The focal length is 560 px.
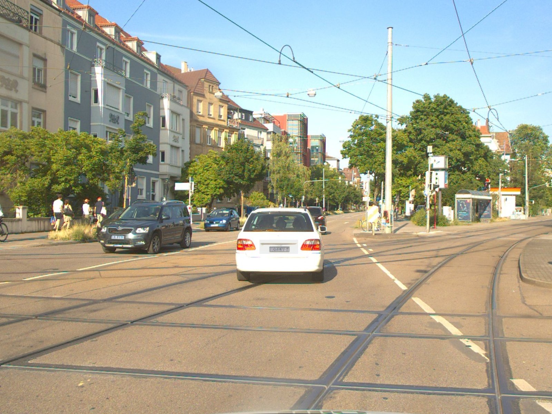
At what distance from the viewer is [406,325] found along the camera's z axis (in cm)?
739

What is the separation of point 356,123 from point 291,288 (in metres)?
47.2

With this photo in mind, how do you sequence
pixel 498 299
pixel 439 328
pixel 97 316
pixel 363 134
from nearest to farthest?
pixel 439 328 < pixel 97 316 < pixel 498 299 < pixel 363 134

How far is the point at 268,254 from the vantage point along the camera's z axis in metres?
10.2

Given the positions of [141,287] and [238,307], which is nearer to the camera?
[238,307]

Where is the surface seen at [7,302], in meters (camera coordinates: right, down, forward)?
(-4.27, 1.44, 9.01)

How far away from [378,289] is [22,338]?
6486mm

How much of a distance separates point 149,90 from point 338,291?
1834 inches

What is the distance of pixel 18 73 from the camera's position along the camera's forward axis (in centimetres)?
3368

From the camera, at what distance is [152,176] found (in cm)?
5451

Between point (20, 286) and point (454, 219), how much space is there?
137ft

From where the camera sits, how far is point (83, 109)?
139 ft

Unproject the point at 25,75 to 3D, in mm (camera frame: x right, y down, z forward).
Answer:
(-15156, -7628, 34167)

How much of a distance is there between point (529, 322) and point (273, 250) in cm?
455

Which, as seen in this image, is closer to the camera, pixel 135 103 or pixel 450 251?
pixel 450 251

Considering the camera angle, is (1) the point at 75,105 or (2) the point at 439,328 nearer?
(2) the point at 439,328

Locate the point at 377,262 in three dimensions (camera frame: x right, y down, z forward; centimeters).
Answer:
(297, 154, 1614)

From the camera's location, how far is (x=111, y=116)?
44.5 metres

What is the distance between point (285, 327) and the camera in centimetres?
740

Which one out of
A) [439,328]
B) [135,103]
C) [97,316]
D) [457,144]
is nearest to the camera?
[439,328]

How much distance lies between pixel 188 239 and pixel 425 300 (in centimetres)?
1261

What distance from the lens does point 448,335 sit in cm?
682

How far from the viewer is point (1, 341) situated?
6.34 metres
